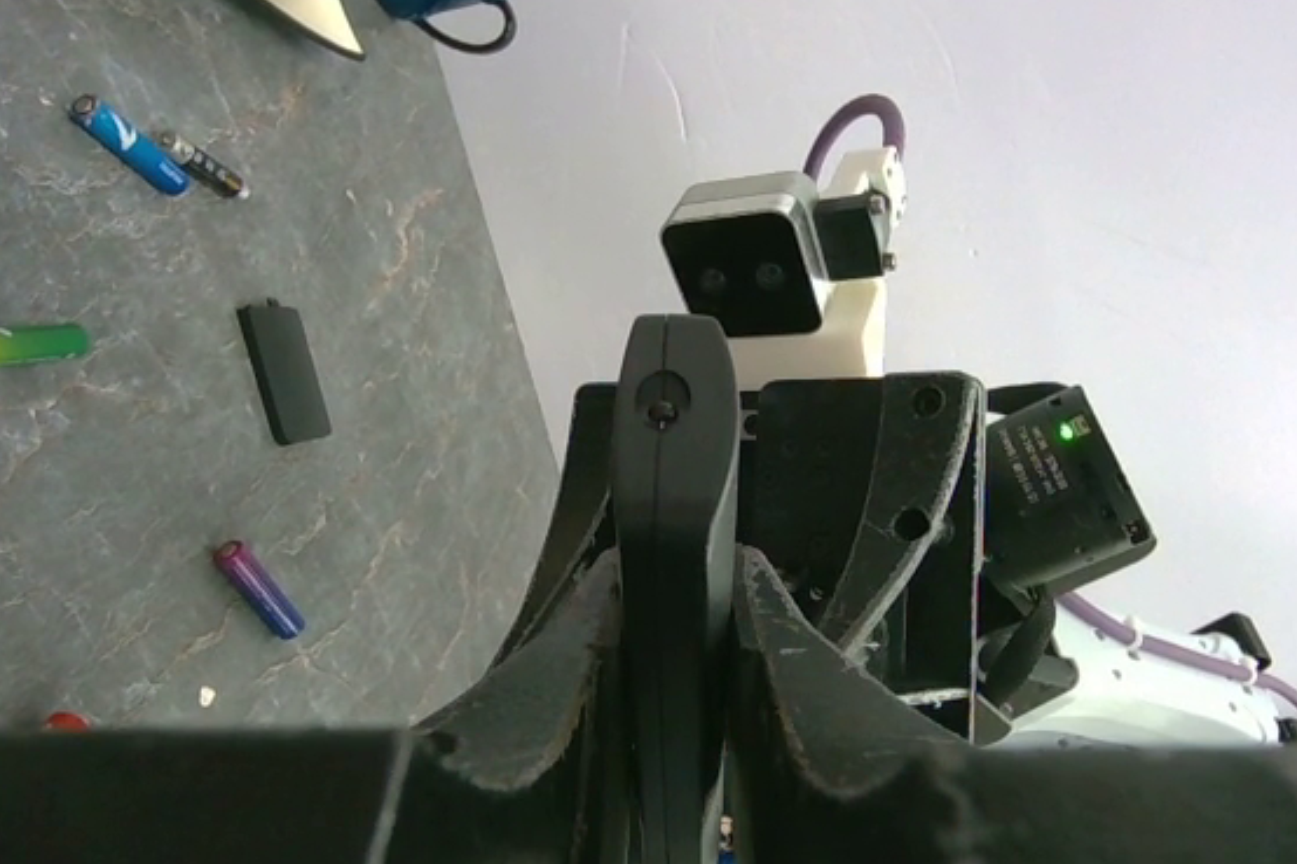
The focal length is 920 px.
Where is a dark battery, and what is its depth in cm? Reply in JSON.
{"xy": [200, 165], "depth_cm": 34.3}
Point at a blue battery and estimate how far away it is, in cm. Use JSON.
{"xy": [90, 113], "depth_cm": 29.1}
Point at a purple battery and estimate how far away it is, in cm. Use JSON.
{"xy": [237, 563], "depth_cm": 31.1}
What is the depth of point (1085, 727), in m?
0.410
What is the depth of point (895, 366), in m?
0.761
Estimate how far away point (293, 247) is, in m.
0.413
